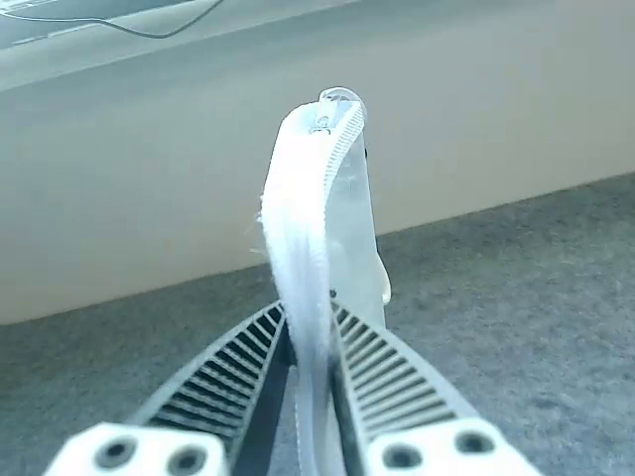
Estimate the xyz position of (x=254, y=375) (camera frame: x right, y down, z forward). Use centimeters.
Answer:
(-1.4, 3.1, 10.0)

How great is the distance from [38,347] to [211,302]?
0.622 ft

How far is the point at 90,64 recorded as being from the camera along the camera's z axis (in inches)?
15.61

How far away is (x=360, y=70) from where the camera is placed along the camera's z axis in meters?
0.448

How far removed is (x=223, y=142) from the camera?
1.518 feet

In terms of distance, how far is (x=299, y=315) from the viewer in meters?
0.122

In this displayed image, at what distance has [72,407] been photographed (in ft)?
1.251

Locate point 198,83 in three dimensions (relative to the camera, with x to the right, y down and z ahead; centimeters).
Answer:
(-11.4, -14.9, 43.4)

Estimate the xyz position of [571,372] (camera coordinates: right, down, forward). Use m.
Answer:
(0.176, 0.093, 0.312)

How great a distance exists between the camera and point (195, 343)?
1.395 ft

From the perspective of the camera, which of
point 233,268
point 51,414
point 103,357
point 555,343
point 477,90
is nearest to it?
point 555,343

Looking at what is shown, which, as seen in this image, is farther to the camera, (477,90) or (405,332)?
(477,90)

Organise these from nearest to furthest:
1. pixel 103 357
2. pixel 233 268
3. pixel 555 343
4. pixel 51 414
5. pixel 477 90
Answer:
pixel 555 343 < pixel 51 414 < pixel 103 357 < pixel 477 90 < pixel 233 268

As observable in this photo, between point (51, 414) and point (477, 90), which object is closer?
point (51, 414)

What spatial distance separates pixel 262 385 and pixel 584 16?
0.526 metres

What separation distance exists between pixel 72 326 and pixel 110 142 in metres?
0.214

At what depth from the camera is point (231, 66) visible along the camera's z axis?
1.413 ft

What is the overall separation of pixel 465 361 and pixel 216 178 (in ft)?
0.996

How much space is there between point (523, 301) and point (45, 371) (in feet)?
1.485

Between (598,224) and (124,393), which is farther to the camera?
(598,224)

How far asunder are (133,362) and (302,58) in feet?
1.083

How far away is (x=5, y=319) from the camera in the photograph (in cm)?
52.0

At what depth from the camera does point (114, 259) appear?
0.506 m
